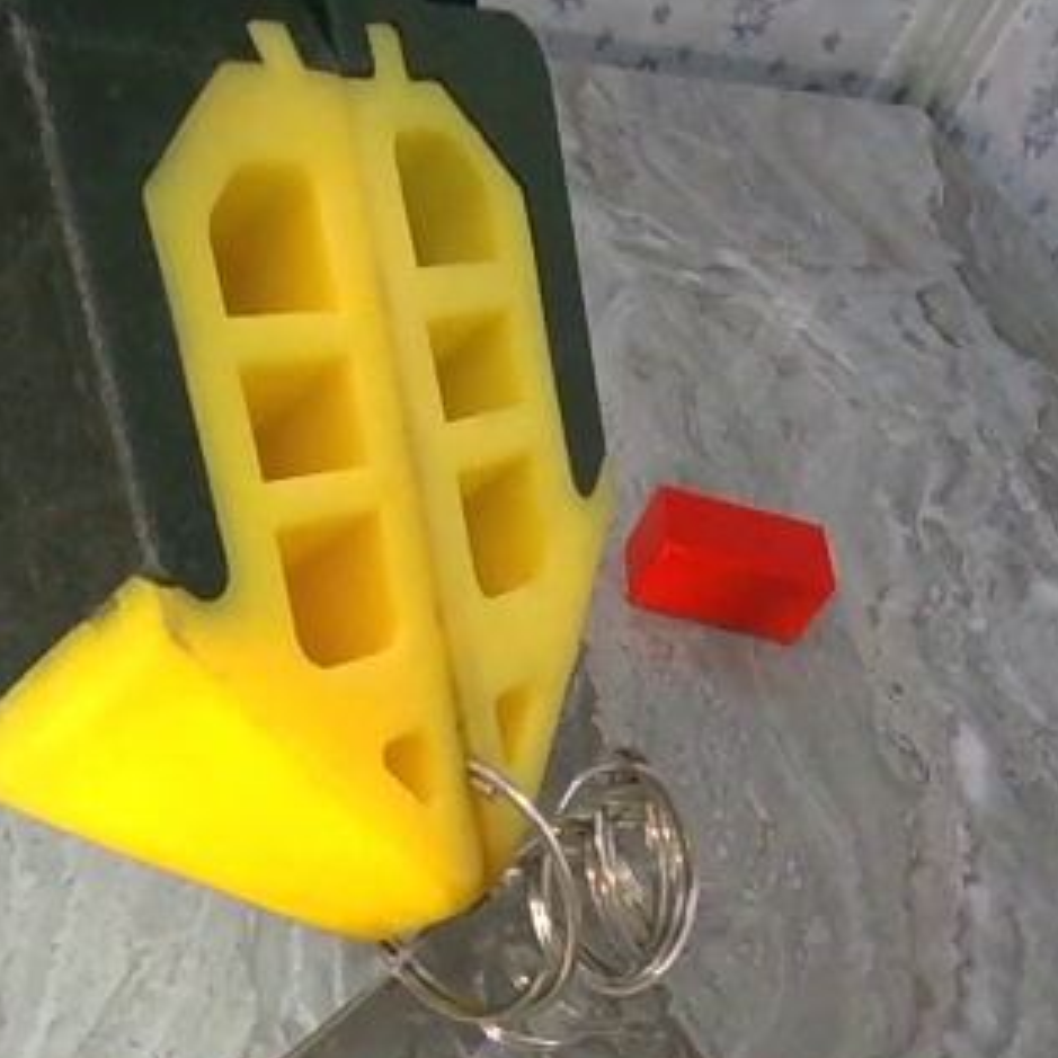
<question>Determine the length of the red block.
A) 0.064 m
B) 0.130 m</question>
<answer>A)</answer>
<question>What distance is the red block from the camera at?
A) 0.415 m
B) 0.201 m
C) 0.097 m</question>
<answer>A)</answer>
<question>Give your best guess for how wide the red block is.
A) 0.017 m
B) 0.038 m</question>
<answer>B)</answer>
